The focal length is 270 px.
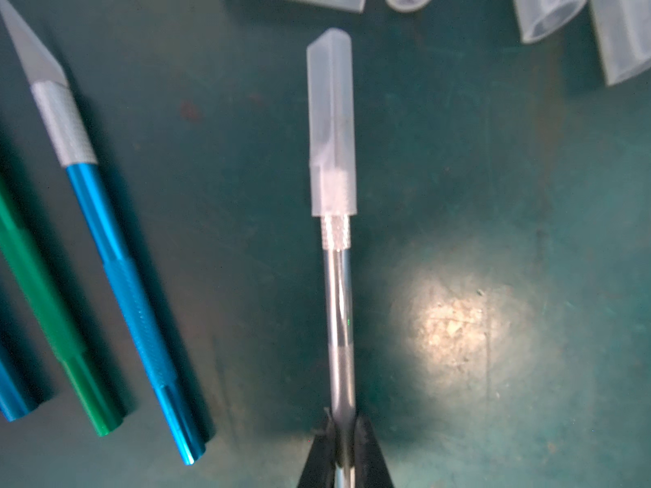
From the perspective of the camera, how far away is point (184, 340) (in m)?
0.095

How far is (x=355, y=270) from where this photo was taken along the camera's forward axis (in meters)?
0.084

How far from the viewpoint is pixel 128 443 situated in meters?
0.103

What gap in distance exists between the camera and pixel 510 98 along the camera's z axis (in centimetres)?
7.3

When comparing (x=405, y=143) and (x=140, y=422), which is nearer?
(x=405, y=143)

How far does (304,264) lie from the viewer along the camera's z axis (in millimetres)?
86

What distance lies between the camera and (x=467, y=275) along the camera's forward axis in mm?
81

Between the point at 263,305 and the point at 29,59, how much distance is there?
9.1 centimetres

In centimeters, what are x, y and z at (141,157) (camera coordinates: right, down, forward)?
(-5.4, -2.4, 8.7)

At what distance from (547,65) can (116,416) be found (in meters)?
0.168

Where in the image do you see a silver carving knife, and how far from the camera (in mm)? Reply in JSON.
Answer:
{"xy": [341, 317], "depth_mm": 84}

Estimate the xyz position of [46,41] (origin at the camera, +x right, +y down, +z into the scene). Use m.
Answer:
(-0.077, -0.053, 0.085)

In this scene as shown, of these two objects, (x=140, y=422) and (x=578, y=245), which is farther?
(x=140, y=422)

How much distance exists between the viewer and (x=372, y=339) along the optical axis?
0.087 m

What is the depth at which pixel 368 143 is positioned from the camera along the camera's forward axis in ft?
0.259

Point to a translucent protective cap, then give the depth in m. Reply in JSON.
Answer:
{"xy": [330, 122], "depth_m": 0.076}

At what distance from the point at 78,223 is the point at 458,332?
125mm

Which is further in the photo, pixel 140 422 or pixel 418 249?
pixel 140 422

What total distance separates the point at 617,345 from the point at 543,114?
0.072 meters
